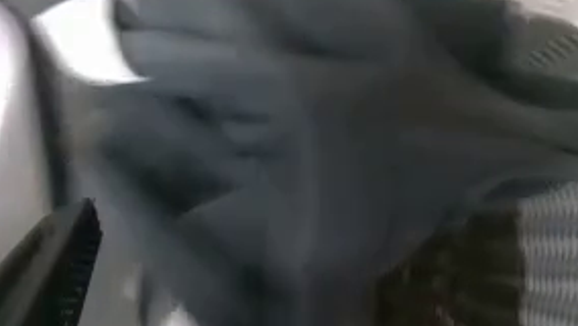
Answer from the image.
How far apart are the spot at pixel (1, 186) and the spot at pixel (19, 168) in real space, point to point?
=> 1.4 cm
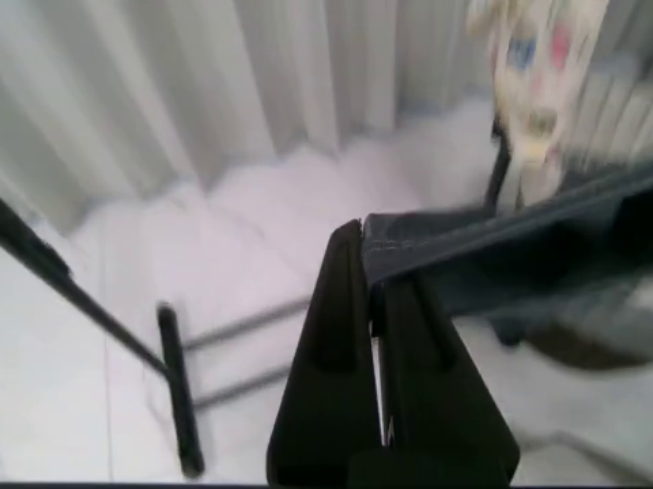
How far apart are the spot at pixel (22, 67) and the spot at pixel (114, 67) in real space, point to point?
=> 18.9 cm
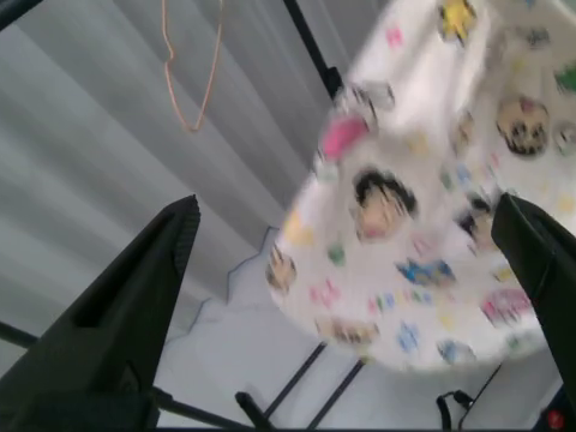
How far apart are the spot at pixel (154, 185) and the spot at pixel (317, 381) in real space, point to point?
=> 80.9 cm
